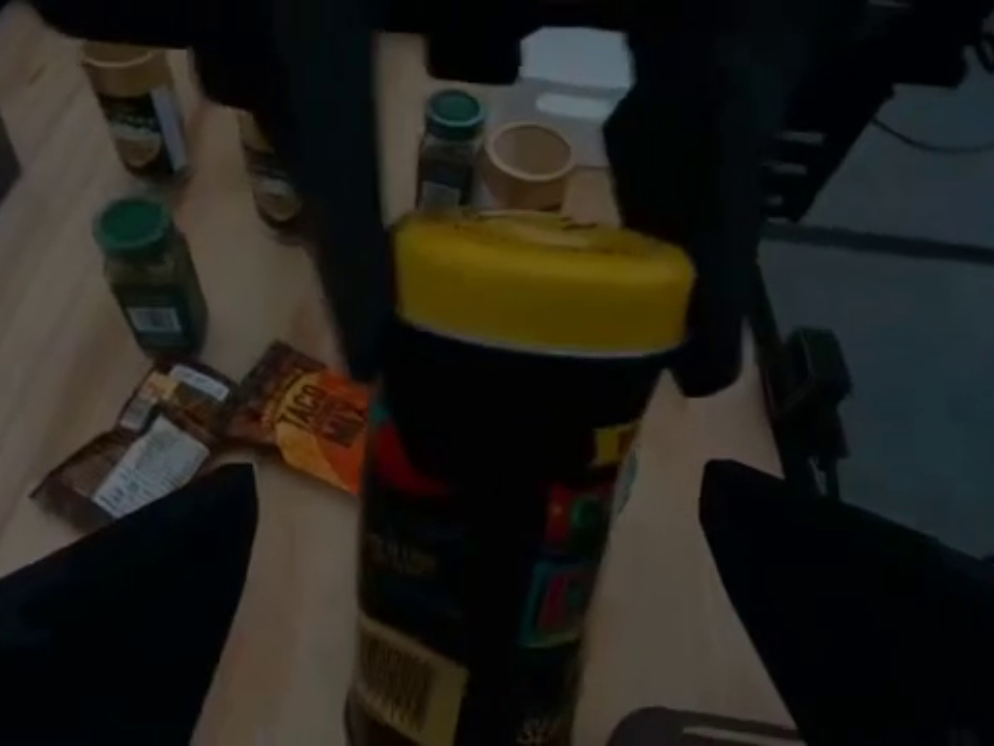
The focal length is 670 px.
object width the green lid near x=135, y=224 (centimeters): 4.3
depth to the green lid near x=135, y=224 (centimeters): 38.2
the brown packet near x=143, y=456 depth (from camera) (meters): 0.402
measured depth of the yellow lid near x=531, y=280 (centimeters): 8.9
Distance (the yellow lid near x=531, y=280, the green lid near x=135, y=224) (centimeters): 35.2
